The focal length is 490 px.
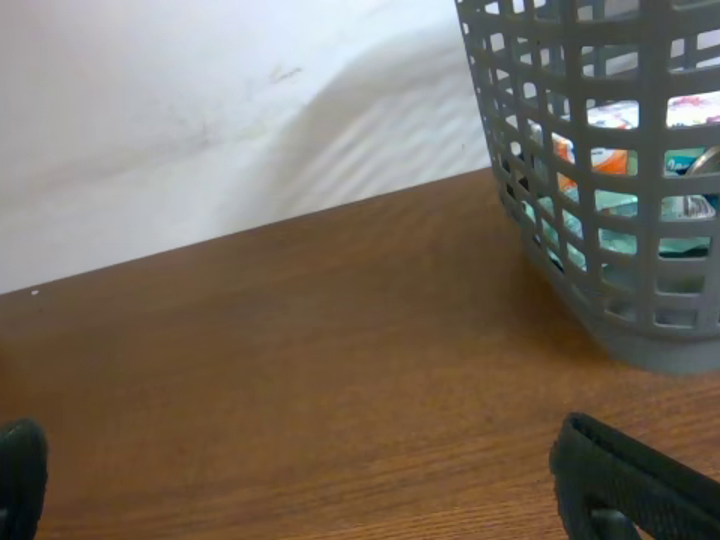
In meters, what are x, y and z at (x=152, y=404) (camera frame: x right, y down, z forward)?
(-0.167, 0.108, 0.378)

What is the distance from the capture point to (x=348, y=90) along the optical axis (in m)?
0.564

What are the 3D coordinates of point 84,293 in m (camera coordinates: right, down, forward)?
(-0.350, 0.030, 0.589)

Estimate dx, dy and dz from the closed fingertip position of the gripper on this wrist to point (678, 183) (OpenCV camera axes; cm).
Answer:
(15.2, -7.3, 13.6)

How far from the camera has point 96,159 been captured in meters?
0.577

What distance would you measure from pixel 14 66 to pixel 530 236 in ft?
1.897

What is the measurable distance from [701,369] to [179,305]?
0.443m

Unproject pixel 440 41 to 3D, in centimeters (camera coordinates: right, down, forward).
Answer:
(8.8, -25.3, 54.6)

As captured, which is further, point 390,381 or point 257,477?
point 390,381

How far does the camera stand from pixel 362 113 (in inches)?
22.78

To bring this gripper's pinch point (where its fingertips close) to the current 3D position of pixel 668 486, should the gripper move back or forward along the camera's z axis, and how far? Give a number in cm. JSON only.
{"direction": "back", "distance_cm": 2.6}

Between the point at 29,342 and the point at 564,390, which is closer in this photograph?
the point at 564,390

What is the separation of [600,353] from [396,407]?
136 mm

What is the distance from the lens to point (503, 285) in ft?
1.338

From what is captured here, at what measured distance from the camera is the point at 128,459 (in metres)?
0.332

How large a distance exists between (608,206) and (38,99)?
0.598 meters

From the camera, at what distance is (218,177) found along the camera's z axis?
0.602m

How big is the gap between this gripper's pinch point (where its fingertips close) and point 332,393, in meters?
0.257

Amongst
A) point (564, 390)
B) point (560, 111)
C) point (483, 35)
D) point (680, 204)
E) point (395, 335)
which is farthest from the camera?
point (395, 335)

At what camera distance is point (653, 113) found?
8.43 inches

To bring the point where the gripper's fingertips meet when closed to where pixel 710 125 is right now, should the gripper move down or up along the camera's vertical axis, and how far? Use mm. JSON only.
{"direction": "up", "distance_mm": 94}

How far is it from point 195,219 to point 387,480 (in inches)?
18.01

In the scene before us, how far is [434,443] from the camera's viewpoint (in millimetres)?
294

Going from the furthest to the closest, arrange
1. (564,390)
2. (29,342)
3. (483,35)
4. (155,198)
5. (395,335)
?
(155,198), (29,342), (395,335), (483,35), (564,390)

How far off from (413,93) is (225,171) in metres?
0.245

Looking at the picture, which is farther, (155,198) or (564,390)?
(155,198)

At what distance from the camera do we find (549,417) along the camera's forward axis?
0.961ft
